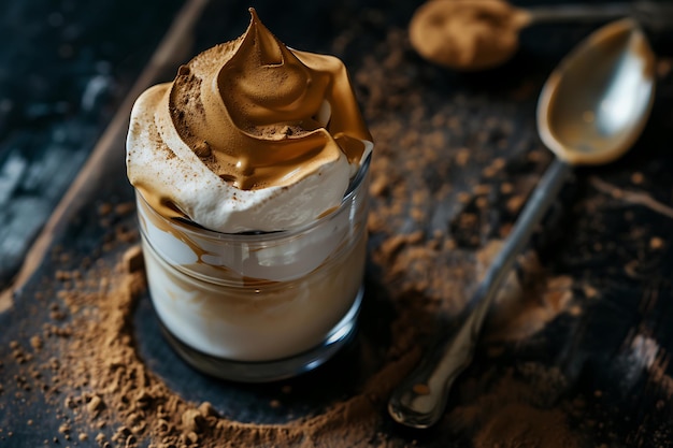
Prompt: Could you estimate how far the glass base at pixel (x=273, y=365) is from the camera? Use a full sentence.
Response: The glass base at pixel (x=273, y=365) lies at roughly 45.2 cm from the camera.

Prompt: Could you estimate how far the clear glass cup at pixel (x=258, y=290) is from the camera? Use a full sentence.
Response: The clear glass cup at pixel (x=258, y=290) lies at roughly 41.5 cm from the camera.

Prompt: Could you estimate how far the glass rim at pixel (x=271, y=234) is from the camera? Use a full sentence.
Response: The glass rim at pixel (x=271, y=234) lies at roughly 39.7 cm from the camera.

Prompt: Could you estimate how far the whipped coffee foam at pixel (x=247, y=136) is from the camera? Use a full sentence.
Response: The whipped coffee foam at pixel (x=247, y=136) lies at roughly 40.0 cm from the camera.

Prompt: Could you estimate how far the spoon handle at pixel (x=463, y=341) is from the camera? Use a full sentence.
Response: The spoon handle at pixel (x=463, y=341) lies at roughly 46.0 cm from the camera.

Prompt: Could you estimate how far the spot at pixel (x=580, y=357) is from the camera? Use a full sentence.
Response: The spot at pixel (x=580, y=357) lies at roughly 46.5 cm from the camera.

